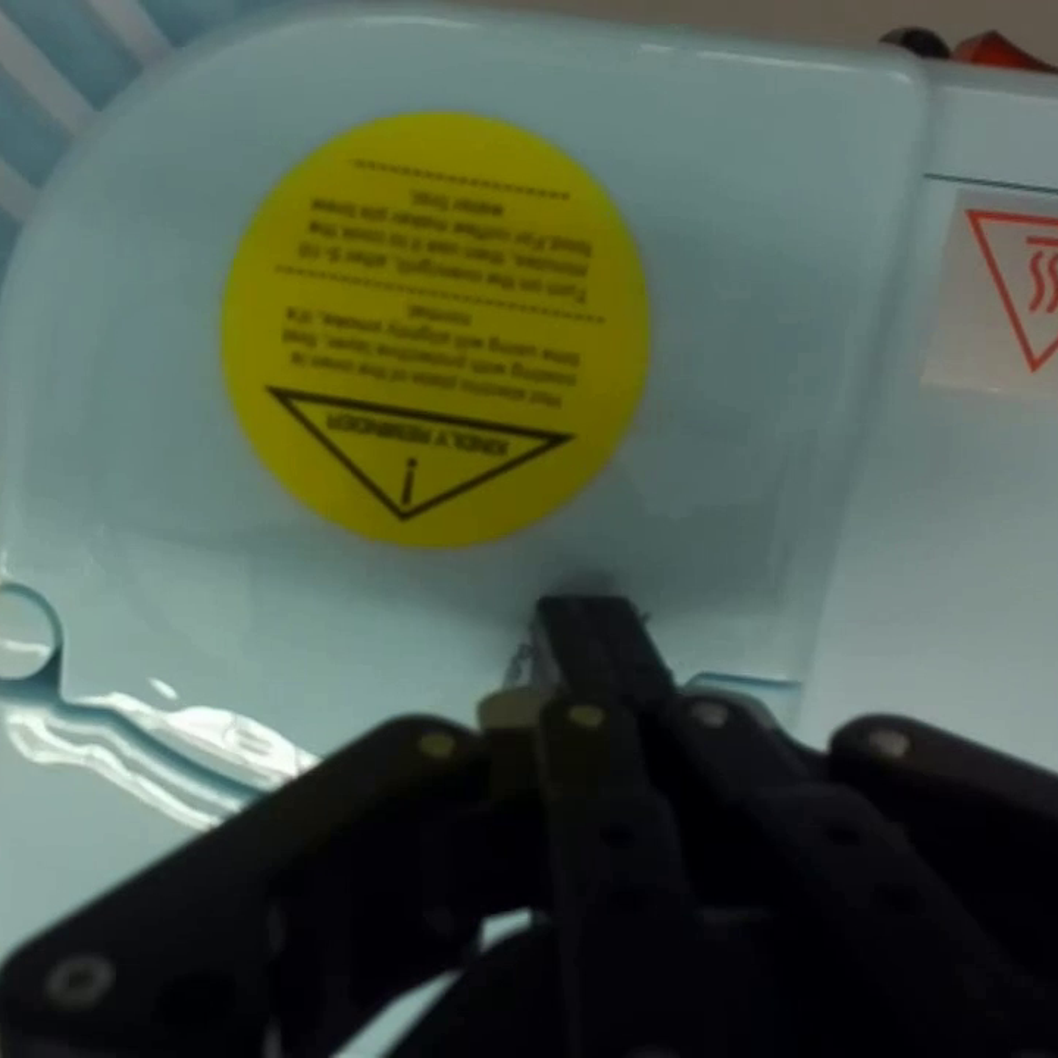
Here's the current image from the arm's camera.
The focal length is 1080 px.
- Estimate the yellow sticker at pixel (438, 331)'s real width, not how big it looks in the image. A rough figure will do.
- 0.06 metres.
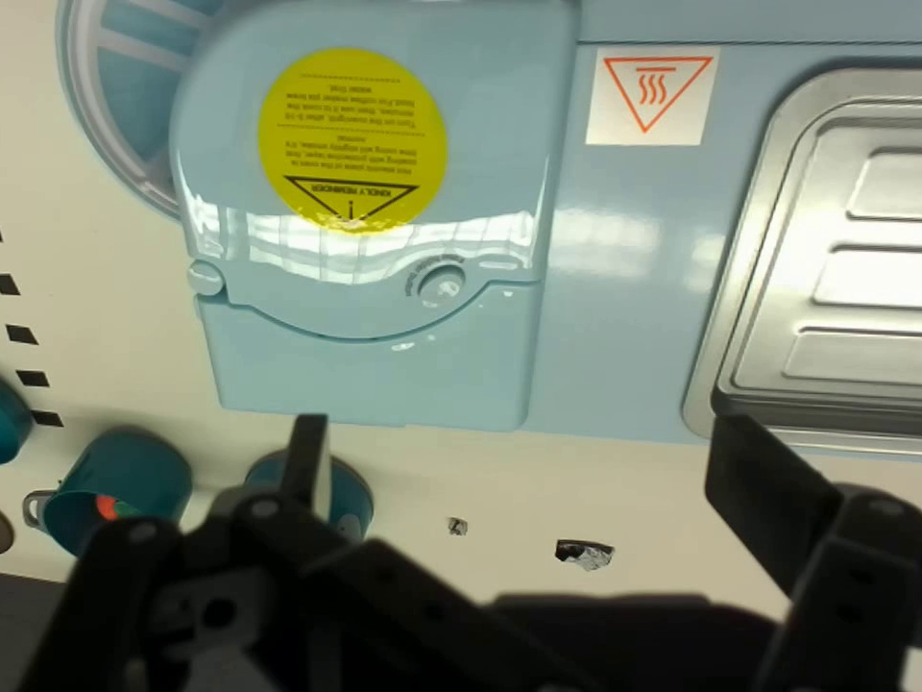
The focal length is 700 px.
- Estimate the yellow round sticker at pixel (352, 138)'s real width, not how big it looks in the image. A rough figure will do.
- 0.06 metres.
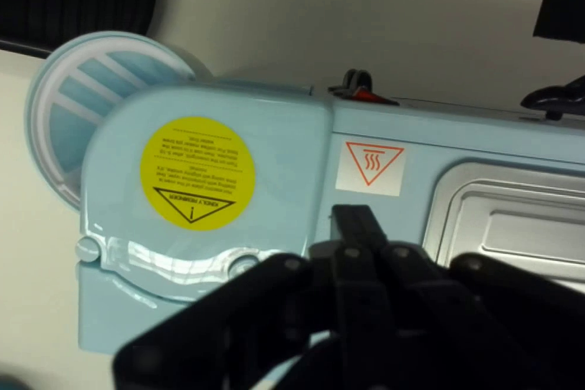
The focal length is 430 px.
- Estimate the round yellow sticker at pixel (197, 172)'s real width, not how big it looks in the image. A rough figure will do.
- 0.06 metres.
